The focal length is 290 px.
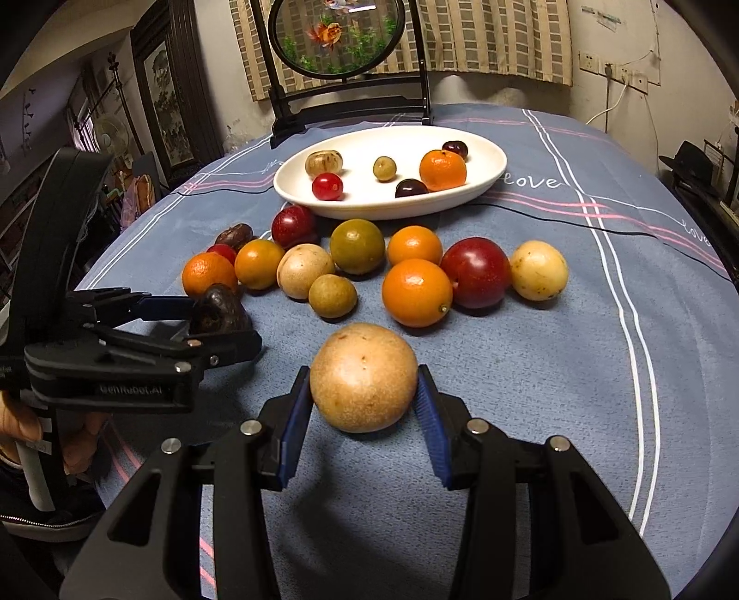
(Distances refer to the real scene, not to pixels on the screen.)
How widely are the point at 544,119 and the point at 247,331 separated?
65.9cm

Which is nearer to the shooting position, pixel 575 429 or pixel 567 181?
pixel 575 429

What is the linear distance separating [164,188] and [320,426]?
2.30m

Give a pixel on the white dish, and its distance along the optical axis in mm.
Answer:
(480,184), 201 mm

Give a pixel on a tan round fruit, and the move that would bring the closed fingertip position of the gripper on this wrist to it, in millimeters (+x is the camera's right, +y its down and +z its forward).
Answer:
[363, 376], offset (-2, -10, -32)

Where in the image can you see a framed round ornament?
[334, 34]

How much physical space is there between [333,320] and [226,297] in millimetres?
73

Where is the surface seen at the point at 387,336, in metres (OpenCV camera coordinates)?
(0.008, 0.014, 0.109)

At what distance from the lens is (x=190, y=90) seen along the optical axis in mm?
1029

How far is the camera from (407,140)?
0.35 m

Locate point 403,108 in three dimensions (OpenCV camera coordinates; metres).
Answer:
(0.079, -0.404, 0.491)

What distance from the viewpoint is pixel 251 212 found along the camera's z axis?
31.3cm

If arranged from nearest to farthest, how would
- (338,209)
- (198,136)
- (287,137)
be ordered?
1. (338,209)
2. (287,137)
3. (198,136)

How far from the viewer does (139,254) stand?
0.32m

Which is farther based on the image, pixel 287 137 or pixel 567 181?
pixel 287 137

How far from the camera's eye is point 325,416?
101 mm

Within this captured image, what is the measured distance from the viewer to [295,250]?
0.614 feet

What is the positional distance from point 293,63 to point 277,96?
0.308 ft

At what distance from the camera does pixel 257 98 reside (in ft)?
3.59

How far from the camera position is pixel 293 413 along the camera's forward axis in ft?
0.27
